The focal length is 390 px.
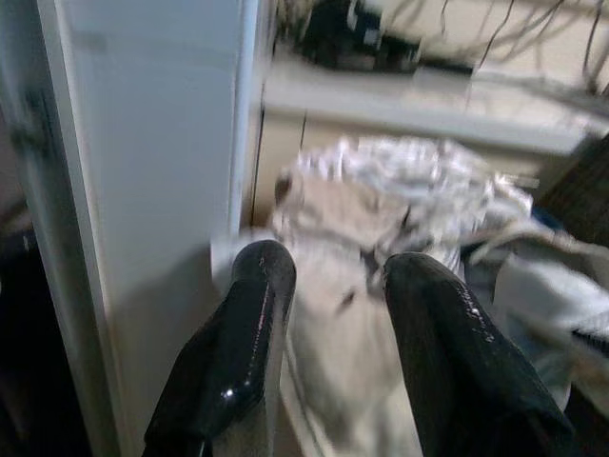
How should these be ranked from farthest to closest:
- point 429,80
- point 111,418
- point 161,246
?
point 429,80
point 111,418
point 161,246

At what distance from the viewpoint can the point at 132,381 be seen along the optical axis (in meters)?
0.50

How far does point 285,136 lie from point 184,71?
0.30m

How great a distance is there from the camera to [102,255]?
1.232ft

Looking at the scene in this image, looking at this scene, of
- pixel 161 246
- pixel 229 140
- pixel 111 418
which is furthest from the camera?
pixel 111 418

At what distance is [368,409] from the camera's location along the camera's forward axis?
0.833 ft

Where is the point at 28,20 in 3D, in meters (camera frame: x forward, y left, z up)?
(0.253, 0.187, 0.141)

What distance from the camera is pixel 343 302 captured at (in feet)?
0.97

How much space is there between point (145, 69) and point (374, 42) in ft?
2.09

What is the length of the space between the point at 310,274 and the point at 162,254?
16.8 centimetres

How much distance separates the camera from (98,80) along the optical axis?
28.4 cm

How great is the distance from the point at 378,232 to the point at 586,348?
0.20 metres

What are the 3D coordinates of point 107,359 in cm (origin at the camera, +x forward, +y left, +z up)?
(46.8, 24.6, -15.7)

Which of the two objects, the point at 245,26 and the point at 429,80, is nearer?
the point at 245,26

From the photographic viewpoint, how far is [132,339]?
17.80 inches

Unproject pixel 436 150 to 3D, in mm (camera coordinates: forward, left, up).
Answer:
(471, -157, 99)

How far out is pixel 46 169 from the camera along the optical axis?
31.0cm

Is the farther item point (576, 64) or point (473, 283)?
point (576, 64)

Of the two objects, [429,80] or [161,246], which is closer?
[161,246]

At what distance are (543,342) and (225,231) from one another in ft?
0.96

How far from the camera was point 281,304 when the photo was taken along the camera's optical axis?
8.0 centimetres

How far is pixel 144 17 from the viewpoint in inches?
10.39
